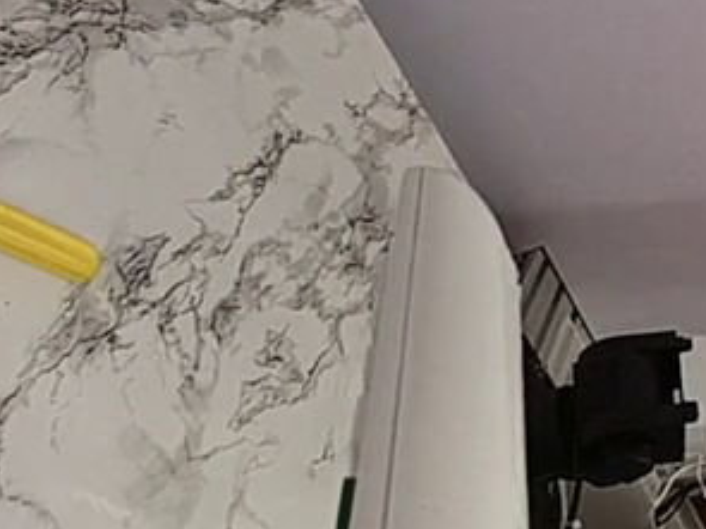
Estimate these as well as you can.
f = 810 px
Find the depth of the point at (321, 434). It's about 44.4cm away.
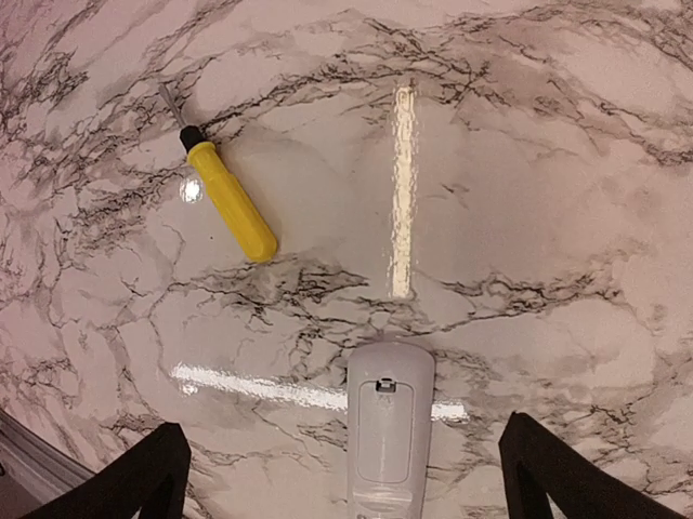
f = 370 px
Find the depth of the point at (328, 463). It's about 20.8cm away.
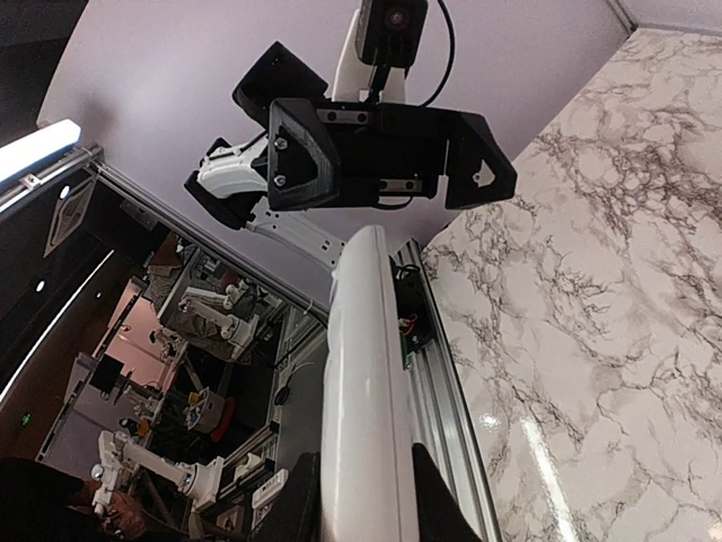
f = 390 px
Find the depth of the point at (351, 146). It's about 24.5cm away.
